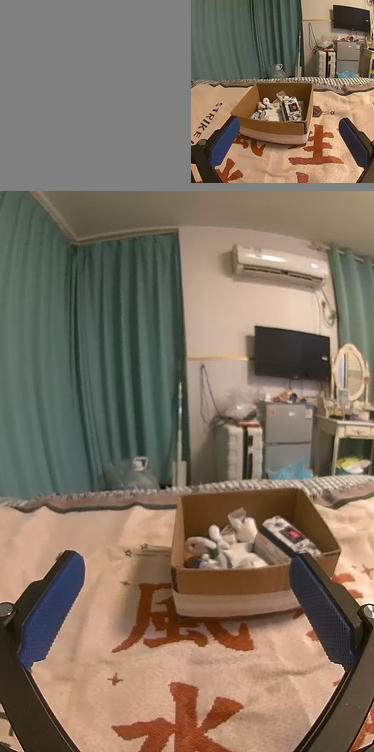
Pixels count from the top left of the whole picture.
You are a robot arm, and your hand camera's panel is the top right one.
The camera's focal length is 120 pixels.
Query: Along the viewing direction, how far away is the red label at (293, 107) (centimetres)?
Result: 34 centimetres
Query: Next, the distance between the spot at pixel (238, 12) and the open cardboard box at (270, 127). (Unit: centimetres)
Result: 186 centimetres
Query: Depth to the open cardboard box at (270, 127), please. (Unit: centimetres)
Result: 29 centimetres
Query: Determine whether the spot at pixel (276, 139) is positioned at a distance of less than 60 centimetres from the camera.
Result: yes
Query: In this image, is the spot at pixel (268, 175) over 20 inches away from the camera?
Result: no
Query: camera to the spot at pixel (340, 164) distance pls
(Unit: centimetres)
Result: 23 centimetres
